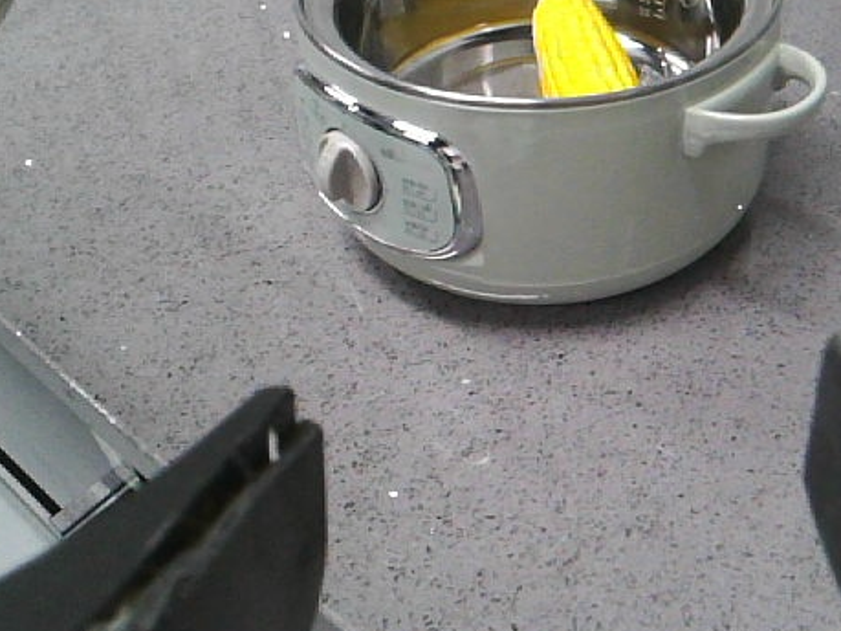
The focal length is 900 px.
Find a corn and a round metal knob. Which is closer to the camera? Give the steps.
Corn: at (581, 57), depth ≈ 45.5 cm
Round metal knob: at (347, 173), depth ≈ 40.4 cm
Compare the depths: 40.4 < 45.5
Closer: round metal knob
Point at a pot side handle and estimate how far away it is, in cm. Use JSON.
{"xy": [704, 127], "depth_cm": 37.5}
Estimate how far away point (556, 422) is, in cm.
40.4
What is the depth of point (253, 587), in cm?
9.5
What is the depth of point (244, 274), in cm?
47.9
